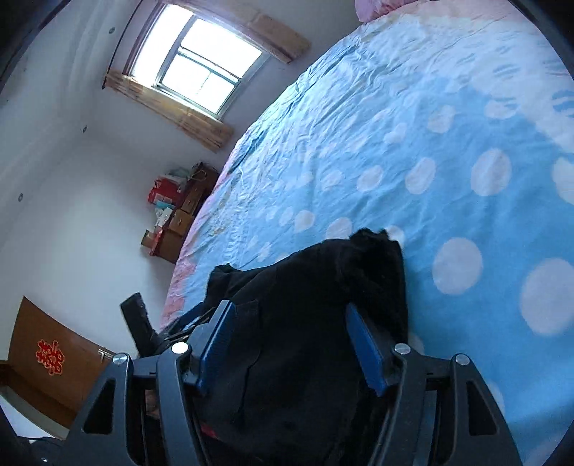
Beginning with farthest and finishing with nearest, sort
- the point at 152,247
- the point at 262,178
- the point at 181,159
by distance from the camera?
the point at 181,159 → the point at 152,247 → the point at 262,178

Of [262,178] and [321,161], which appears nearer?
[321,161]

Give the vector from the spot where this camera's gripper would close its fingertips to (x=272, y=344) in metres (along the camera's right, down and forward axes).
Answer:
(-0.014, 0.042, 0.033)

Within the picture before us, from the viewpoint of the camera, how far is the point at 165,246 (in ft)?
6.627

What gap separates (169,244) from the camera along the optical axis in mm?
2000

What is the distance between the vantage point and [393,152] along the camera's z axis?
0.159m

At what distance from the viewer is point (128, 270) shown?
1851mm

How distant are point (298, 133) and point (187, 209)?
6.618ft

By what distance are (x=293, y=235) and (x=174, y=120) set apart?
254.2 cm

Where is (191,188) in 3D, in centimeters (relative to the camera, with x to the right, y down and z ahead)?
(-109.9, -65.8, 225.4)

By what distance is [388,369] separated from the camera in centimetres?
6.5

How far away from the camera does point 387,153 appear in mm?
164

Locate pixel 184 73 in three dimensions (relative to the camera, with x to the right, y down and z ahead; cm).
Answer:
(-114.8, -191.6, 165.9)

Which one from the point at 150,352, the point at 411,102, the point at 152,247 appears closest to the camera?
the point at 411,102

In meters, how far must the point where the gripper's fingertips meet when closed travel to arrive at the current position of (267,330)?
0.053

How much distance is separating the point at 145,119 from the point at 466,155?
2.947 metres

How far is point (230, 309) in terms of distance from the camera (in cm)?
11.4

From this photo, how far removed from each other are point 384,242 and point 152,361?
0.133 m

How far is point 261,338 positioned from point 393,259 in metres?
0.119

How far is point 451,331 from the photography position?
74 mm

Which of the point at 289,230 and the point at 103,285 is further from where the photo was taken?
the point at 103,285

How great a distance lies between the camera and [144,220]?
2170 millimetres

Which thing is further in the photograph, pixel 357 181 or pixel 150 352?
pixel 150 352

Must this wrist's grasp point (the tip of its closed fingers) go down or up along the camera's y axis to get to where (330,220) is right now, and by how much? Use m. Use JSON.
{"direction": "up", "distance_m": 0.060}

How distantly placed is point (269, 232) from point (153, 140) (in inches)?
110.11

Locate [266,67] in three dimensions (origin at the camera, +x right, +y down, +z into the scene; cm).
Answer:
(-22.0, -173.9, 160.1)

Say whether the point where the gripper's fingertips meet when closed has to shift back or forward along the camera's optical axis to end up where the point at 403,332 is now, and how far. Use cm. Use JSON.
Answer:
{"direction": "back", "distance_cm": 3.8}
